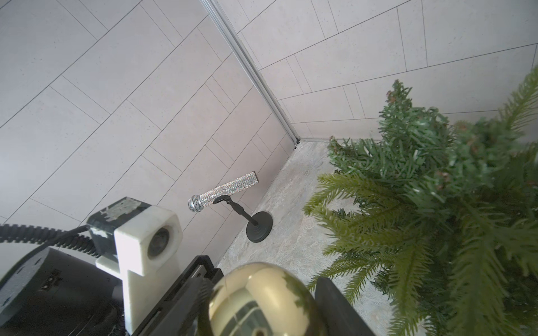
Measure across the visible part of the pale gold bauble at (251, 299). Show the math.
True size ≈ 4.5 cm
Edges: (210, 299), (313, 299)
Size in the image = 313 − 210 = 103 px
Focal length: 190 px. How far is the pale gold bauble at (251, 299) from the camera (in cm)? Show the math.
Depth = focal length × true size ÷ size in the image = 190 × 4.5 ÷ 103 = 8.3 cm
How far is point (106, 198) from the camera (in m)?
0.56
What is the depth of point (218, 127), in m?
0.70
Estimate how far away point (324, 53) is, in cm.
51.3
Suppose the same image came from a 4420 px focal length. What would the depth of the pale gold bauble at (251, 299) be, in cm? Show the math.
Depth = focal length × true size ÷ size in the image = 4420 × 4.5 ÷ 103 = 193.1 cm
